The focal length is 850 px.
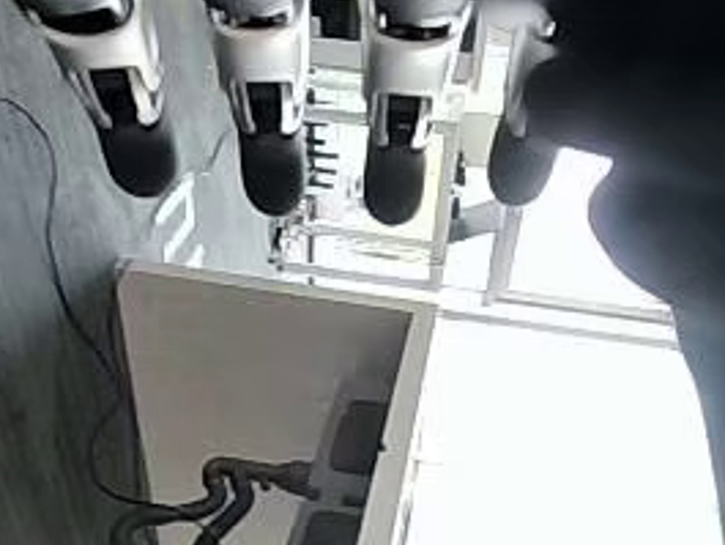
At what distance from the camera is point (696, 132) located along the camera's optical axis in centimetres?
6.0

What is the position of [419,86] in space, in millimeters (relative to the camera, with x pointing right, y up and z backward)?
(9, 28, -138)

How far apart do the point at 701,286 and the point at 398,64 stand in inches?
2.95

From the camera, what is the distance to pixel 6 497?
1.40m

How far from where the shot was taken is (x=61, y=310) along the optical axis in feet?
4.97

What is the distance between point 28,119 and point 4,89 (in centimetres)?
7.1

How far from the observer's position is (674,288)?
68 millimetres

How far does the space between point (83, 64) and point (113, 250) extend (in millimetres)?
1629

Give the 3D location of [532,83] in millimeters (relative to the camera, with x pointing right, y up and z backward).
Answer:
(13, 15, -70)

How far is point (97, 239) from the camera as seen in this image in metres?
1.63

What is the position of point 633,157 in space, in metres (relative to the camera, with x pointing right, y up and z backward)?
(0.020, 0.008, -0.065)

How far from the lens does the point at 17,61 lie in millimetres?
1318

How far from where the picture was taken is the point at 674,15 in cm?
5.8

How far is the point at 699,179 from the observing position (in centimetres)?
6.1

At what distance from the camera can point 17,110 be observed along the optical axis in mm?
1329

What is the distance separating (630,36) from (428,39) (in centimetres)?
6.6
